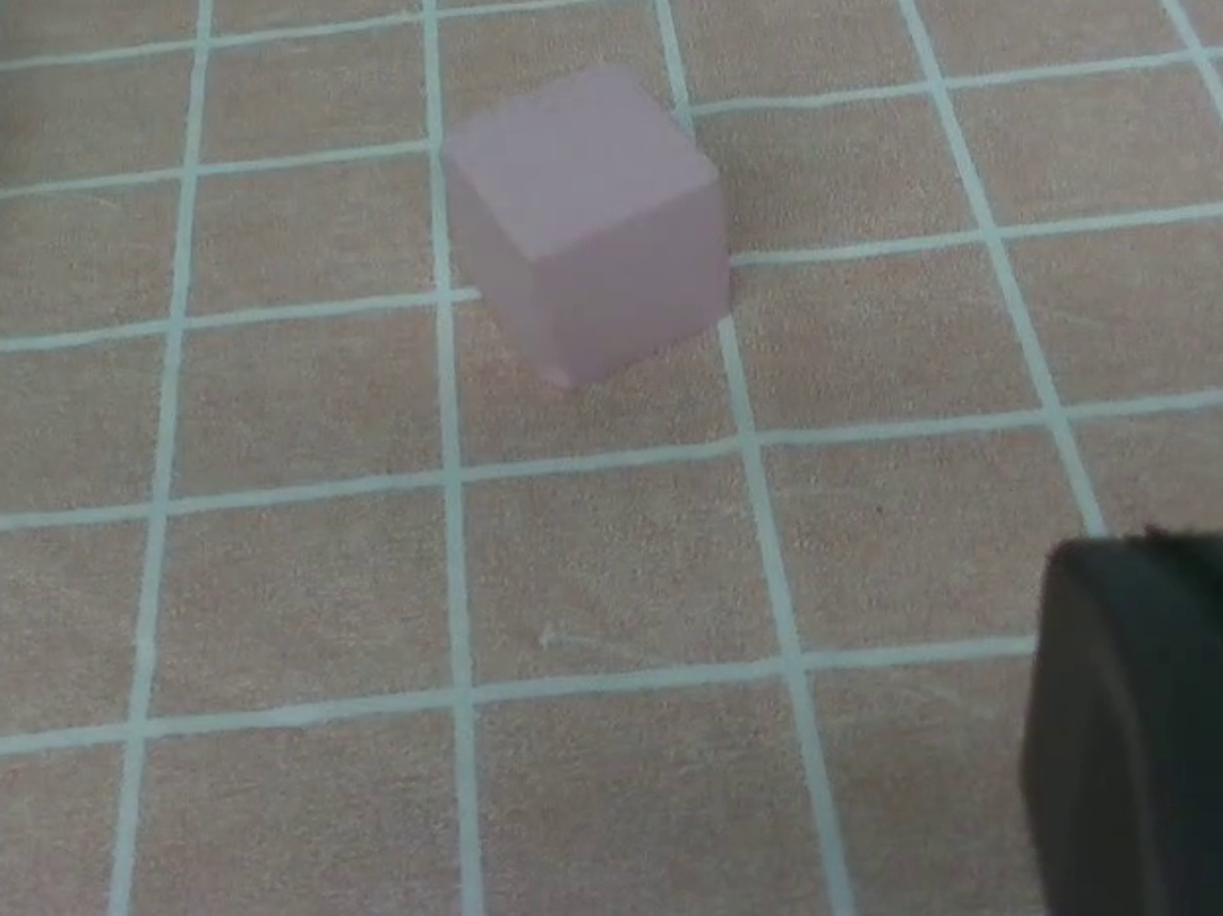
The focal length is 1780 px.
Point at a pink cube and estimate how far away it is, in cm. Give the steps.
Position in the image: (590, 219)
Opposite edges: (530, 93), (652, 352)
Span in pixels = sqrt((652 - 530)**2 + (352 - 93)**2) = 286 px
Real span ~ 4.7 cm
Distance = focal length * real span / span in pixels = 1780 * 4.7 / 286 = 29.3 cm
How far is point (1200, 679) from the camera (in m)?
0.093
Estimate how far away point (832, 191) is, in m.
0.318
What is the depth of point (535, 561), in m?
0.271
